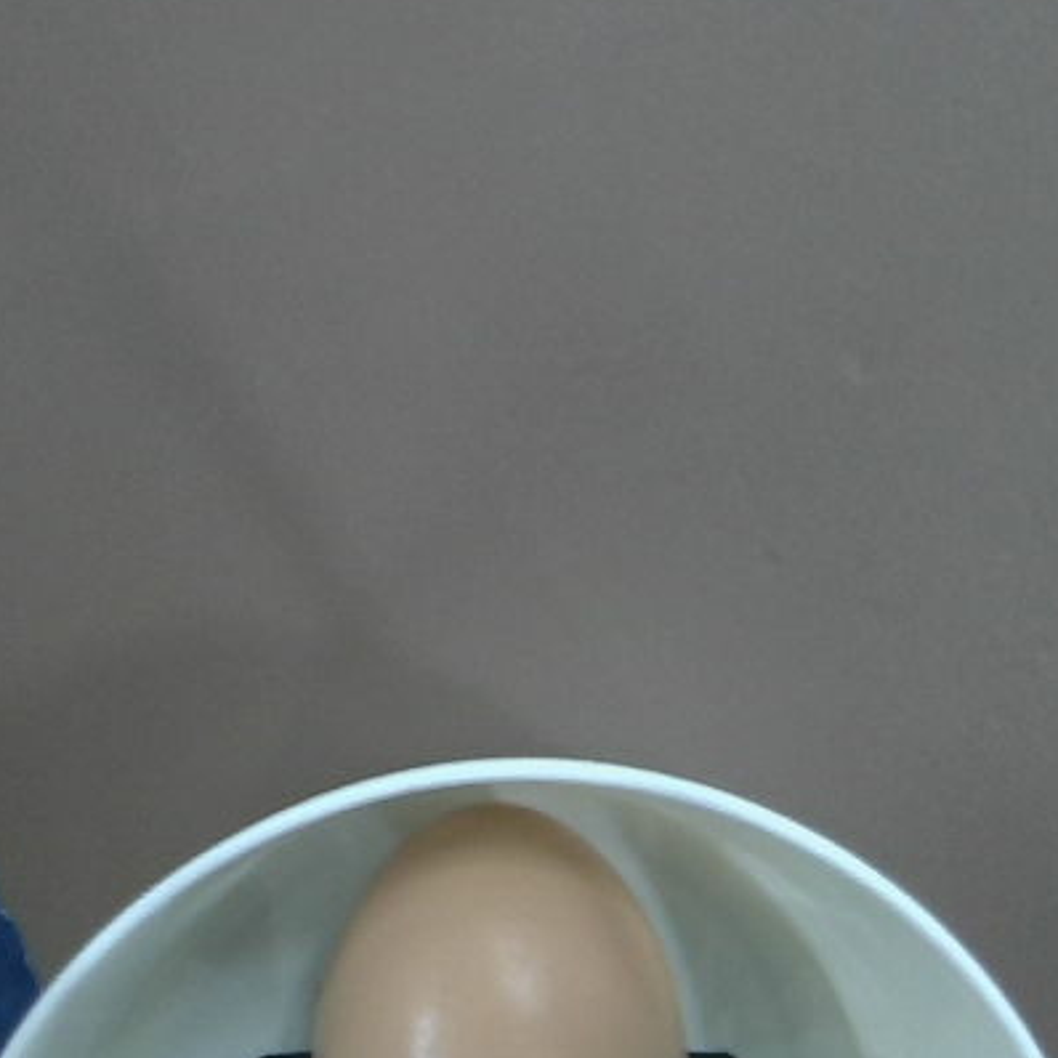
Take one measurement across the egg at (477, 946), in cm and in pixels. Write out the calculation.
Actual span ≈ 4.0 cm
Endpoints: (338, 946), (660, 946)
Span in pixels = 660 - 338 = 322 px
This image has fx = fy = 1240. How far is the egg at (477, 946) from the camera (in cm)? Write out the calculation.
Distance = focal length × actual span / span in pixels = 1240 × 4.0 / 322 = 15.4 cm
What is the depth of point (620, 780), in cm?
12.5
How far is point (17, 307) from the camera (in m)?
0.173
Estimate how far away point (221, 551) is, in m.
0.172
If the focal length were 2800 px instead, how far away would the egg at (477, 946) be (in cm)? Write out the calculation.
Distance = focal length × actual span / span in pixels = 2800 × 4.0 / 322 = 34.8 cm
